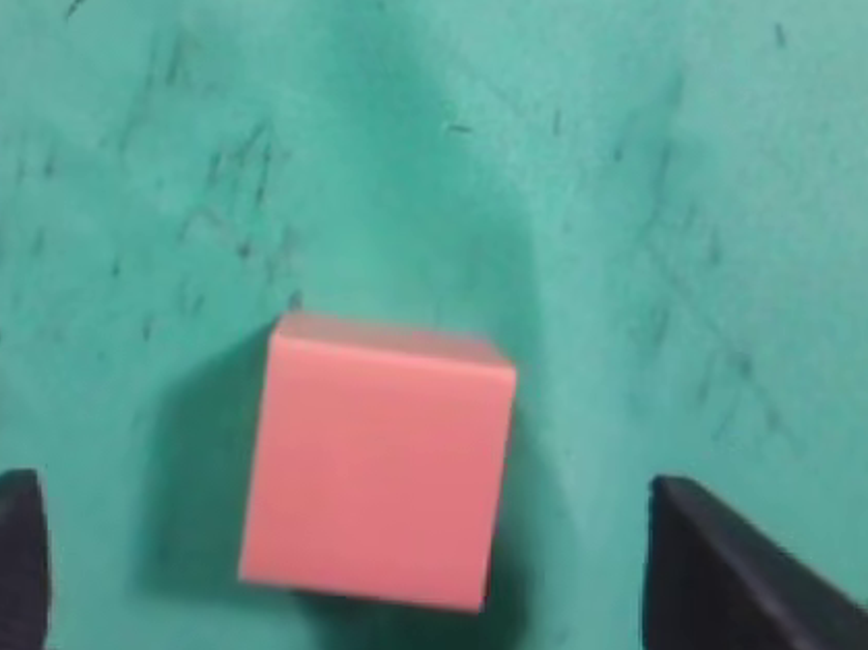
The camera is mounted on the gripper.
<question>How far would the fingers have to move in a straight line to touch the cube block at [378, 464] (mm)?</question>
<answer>About 5 mm</answer>
